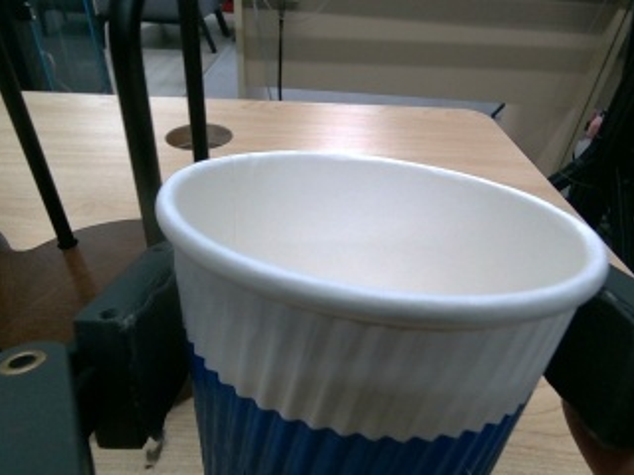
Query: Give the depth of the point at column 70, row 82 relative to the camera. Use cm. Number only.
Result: 152.2
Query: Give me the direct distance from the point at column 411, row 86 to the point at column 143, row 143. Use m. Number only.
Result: 1.468
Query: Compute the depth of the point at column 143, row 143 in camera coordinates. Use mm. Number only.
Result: 101
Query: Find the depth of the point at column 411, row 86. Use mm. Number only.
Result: 1439
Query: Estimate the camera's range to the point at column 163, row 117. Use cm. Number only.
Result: 35.6
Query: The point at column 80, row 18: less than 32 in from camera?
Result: No.
